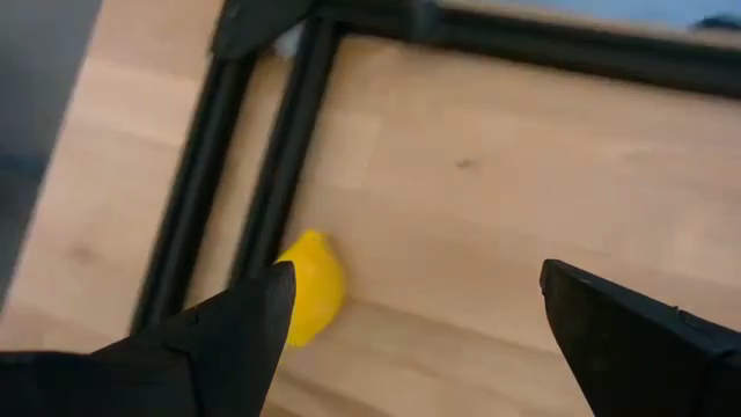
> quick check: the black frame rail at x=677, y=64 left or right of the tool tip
It's right for the black frame rail at x=677, y=64.
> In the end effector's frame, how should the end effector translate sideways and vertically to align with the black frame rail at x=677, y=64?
It's 14.8 cm to the right and 6.2 cm up in the gripper's frame.
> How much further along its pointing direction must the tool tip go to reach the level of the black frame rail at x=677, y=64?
About 11.2 cm.
